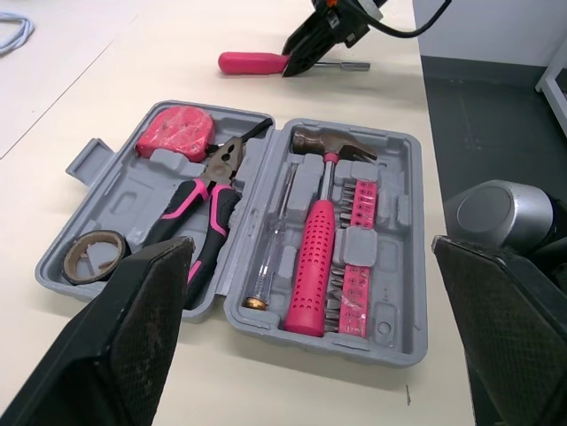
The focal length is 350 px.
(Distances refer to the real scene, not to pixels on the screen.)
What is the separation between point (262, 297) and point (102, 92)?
12.11 inches

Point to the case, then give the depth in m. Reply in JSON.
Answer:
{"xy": [120, 200], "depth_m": 0.272}

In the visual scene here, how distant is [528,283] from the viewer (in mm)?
67

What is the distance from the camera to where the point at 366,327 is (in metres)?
0.21

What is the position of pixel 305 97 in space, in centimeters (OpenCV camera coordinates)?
(2.2, -12.2, 36.9)

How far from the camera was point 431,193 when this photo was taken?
28.8 centimetres

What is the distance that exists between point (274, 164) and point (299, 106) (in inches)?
4.32

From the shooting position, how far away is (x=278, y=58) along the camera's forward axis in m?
0.39

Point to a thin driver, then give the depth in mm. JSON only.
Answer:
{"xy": [276, 240], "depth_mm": 247}

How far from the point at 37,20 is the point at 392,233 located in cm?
57.0

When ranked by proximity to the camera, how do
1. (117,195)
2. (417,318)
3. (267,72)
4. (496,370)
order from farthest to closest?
(267,72)
(117,195)
(417,318)
(496,370)

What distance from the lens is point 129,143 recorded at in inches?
11.68

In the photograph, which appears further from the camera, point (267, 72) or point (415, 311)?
point (267, 72)

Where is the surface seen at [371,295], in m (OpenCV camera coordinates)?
(0.057, 0.054, 0.228)

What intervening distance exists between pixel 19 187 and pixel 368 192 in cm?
28.9

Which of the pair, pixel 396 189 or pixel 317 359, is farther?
pixel 396 189

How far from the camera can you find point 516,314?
67mm

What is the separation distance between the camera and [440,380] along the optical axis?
7.93 inches

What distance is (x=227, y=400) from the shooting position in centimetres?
19.2
